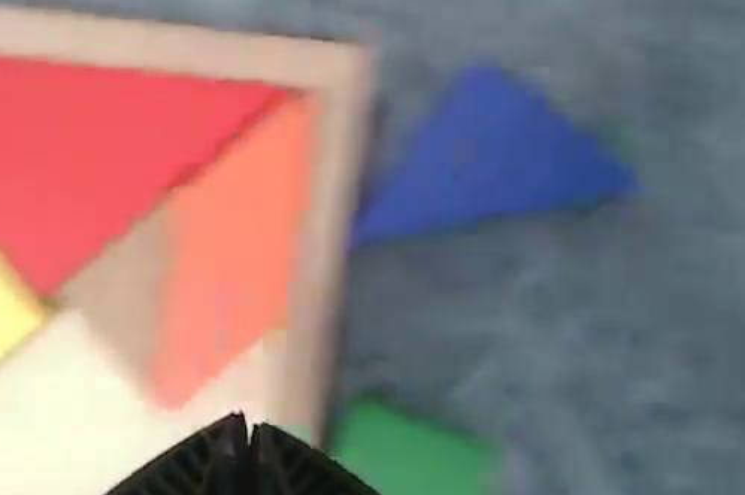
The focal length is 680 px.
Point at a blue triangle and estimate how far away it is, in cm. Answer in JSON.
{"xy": [479, 157], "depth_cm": 15.0}
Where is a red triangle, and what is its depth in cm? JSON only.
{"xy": [55, 157], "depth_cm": 15.4}
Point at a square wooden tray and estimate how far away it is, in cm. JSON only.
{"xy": [345, 197], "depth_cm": 15.7}
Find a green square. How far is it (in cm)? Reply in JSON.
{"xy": [415, 464], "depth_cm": 16.2}
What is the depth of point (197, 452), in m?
0.12
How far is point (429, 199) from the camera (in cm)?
15.0
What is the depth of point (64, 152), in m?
0.15
